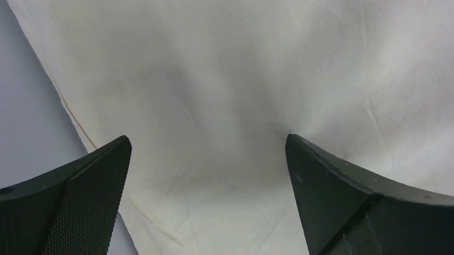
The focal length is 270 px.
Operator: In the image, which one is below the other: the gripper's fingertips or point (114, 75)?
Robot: the gripper's fingertips
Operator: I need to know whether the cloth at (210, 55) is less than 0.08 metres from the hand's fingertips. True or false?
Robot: true
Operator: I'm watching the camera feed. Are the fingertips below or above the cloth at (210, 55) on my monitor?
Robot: below
